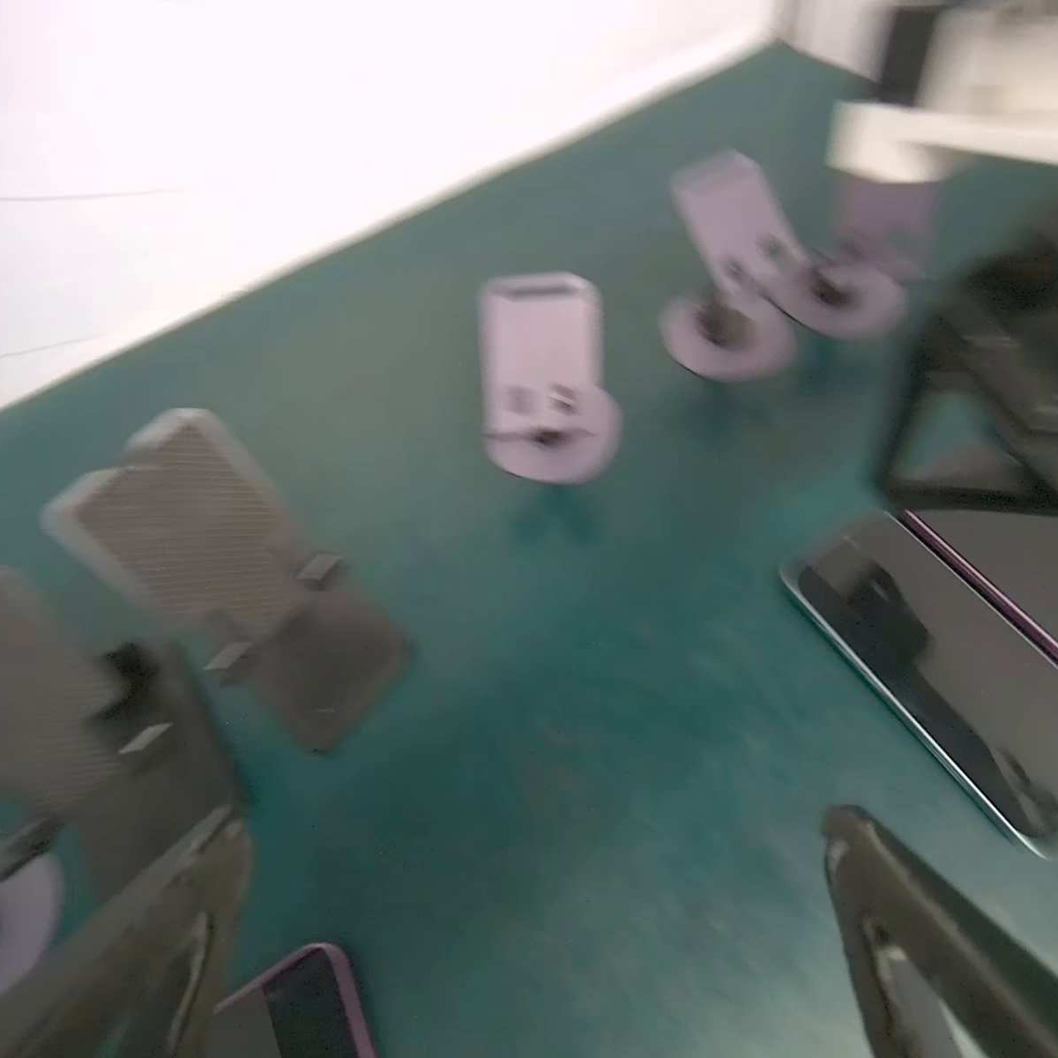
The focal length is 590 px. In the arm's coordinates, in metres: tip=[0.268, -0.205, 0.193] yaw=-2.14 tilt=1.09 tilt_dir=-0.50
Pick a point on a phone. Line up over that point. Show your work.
Phone: pixel (300, 1004)
Spot straight below the gripper: (580, 917)
Gap right in the image ~ -0.114 m
Gap up in the image ~ -0.026 m
Image right, in the arm's axes = (cos(yaw), sin(yaw)) = (cos(-2.14), sin(-2.14)) = (-0.539, -0.842)
Image up, in the arm's axes = (-sin(yaw), cos(yaw)) = (0.842, -0.539)
Move = gap right * image right + gap up * image up = -0.114 * (-0.539, -0.842) + (-0.026) * (0.842, -0.539) = (0.040, 0.110) m
Goal = tip + move = (0.268, -0.205) + (0.040, 0.110) = (0.308, -0.095) m
Distance to move = sqrt(0.040**2 + 0.110**2) = 0.117 m
Lined up before moving (within 0.02 m)? 0.117 >= 0.02, so no
